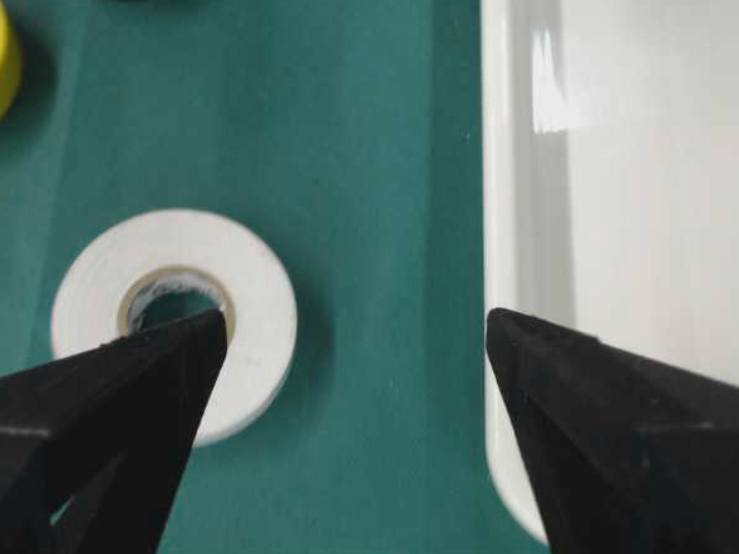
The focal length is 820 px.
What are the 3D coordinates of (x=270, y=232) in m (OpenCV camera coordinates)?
(-0.035, -0.016, 0.288)

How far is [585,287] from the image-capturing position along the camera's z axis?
0.951 feet

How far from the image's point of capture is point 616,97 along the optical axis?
12.41 inches

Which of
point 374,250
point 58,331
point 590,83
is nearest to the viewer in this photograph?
point 58,331

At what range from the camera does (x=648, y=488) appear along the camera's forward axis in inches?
3.31

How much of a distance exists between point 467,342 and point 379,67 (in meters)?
0.111

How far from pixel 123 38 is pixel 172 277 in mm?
103

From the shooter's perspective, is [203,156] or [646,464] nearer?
[646,464]

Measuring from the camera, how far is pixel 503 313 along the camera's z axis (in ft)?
0.472

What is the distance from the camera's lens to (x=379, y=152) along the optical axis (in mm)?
301

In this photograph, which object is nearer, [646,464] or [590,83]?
[646,464]

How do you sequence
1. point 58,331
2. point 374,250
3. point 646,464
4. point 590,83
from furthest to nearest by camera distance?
1. point 590,83
2. point 374,250
3. point 58,331
4. point 646,464

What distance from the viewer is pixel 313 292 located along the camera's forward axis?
282 mm

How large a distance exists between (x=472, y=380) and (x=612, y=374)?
172 millimetres

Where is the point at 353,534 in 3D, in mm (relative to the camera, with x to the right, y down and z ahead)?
(-5, 82, 259)

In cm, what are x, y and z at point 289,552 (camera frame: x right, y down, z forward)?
(-2.5, 8.7, 25.5)

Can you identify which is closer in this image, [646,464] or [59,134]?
[646,464]

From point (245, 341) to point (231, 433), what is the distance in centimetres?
2.9

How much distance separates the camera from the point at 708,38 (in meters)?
0.327

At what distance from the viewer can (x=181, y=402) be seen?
13.4 centimetres

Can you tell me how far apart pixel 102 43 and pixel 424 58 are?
0.121 m

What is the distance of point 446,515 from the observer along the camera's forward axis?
0.861 ft

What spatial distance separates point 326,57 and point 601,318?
0.141 m
